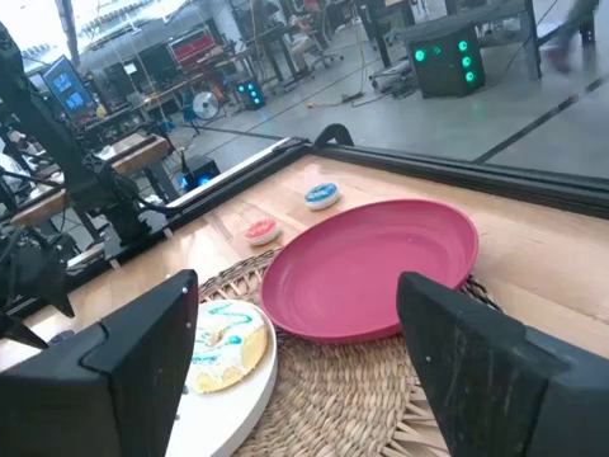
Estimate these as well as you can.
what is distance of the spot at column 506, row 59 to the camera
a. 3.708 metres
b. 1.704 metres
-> a
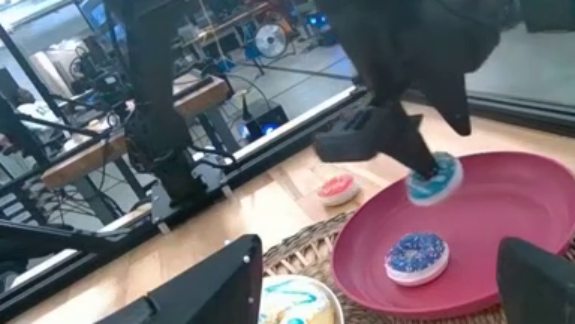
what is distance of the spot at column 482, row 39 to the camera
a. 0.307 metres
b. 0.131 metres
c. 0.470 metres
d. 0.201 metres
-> a
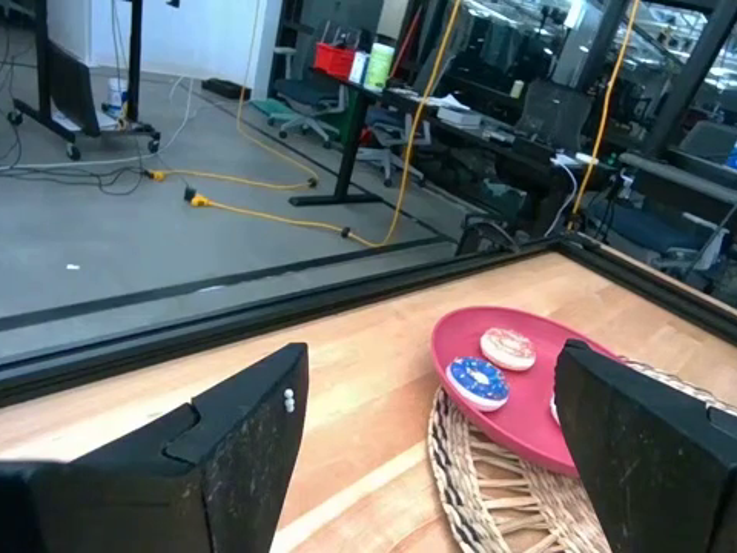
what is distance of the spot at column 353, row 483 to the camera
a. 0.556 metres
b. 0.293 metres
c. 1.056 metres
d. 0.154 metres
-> b
